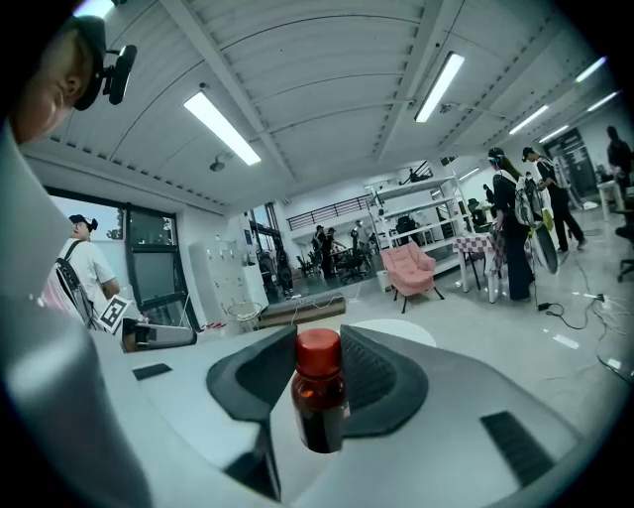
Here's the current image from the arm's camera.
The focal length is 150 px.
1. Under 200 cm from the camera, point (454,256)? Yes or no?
No.
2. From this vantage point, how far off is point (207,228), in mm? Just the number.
2870
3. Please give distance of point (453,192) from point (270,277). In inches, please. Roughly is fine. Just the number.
219
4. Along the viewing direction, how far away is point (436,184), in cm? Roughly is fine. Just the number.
269
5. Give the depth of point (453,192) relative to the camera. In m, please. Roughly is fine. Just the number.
2.66
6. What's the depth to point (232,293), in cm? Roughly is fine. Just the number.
253
